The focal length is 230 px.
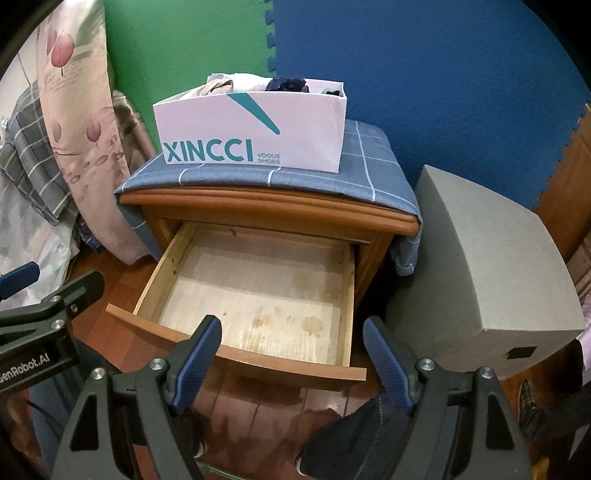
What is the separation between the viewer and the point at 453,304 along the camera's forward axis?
265 mm

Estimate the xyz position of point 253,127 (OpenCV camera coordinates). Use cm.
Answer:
(-5.2, -17.4, 27.2)

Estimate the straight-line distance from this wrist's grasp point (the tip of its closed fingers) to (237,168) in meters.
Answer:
0.23

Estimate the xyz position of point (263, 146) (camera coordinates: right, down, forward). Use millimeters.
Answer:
(-40, -154, 292)

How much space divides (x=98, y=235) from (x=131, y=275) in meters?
0.23

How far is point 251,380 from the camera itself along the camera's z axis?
1.815 ft

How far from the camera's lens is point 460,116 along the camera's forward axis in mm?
402

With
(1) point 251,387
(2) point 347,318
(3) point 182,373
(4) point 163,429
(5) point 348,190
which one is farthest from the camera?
(1) point 251,387

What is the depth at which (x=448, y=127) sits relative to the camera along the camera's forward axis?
1.451 ft

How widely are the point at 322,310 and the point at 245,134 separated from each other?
0.33m

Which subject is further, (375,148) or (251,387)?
(251,387)

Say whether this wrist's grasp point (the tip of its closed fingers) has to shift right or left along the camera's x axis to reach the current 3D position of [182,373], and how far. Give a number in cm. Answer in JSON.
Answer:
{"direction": "left", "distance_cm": 4.1}

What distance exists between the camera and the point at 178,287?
0.44m

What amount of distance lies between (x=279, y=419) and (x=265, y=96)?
26.82 inches

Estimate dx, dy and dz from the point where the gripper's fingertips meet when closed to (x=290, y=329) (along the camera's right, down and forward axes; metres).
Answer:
(-0.004, 0.097, 0.263)

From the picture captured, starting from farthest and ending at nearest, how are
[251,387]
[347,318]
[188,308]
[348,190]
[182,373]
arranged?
1. [251,387]
2. [188,308]
3. [347,318]
4. [348,190]
5. [182,373]

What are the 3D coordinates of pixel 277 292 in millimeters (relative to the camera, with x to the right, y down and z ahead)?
(-29, 73, 443)

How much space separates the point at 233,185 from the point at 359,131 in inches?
13.58

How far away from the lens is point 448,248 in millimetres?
307

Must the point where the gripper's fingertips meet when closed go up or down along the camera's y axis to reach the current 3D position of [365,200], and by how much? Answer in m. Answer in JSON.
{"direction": "up", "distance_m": 0.103}

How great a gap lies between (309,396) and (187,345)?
1.871 ft

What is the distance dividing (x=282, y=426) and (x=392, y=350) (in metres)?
0.57

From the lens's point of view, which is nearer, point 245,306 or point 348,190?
point 348,190

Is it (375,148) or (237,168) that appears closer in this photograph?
(237,168)

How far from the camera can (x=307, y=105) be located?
23.7 cm

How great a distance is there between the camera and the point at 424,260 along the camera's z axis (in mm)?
394

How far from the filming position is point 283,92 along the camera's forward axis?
227mm
